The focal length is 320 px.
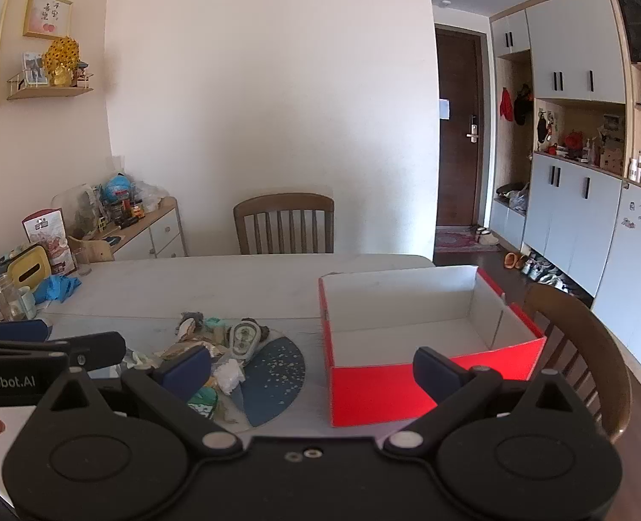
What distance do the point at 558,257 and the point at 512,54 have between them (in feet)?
5.406

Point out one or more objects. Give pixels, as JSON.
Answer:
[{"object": "yellow tissue box", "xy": [27, 270]}]

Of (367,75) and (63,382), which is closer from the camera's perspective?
(63,382)

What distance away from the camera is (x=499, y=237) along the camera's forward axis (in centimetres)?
231.4

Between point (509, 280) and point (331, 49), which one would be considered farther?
point (509, 280)

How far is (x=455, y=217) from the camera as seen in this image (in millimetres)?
2993

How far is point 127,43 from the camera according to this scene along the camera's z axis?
3.164ft

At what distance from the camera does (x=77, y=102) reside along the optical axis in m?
1.000

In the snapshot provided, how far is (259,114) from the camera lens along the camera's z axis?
1.236 meters

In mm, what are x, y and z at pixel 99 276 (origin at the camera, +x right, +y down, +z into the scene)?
(-669, 39, 794)

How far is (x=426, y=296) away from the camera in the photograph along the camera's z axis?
523mm

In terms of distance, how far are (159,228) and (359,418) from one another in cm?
128.6

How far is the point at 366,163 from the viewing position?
1.412 m

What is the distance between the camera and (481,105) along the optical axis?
95.02 inches

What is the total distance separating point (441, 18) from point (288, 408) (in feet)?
10.452

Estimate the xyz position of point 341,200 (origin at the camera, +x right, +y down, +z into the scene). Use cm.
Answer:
(10.0, -28.1, 146.3)

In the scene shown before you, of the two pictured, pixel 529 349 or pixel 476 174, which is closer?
pixel 529 349

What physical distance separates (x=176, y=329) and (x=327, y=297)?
0.964ft
